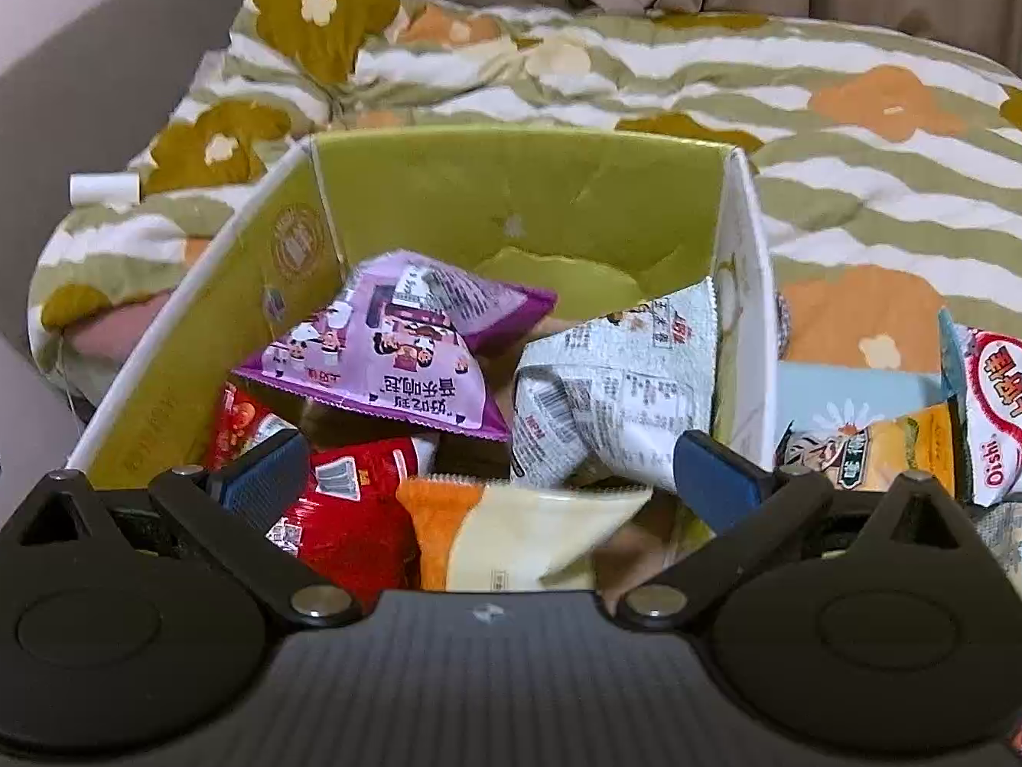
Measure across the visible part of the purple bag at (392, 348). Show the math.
Real size ≈ 8.0 cm
Opposite edges: (374, 415), (419, 255)
Size in pixels = √((419 - 374)² + (415 - 255)²) = 166 px
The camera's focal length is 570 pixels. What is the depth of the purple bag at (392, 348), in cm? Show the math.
Depth = focal length · real size / size in pixels = 570 · 8.0 / 166 = 27.5 cm
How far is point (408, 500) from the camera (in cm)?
22.4
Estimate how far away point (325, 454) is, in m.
0.239
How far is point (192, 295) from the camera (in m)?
0.246
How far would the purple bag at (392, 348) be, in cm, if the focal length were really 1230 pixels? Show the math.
Depth = focal length · real size / size in pixels = 1230 · 8.0 / 166 = 59.3 cm
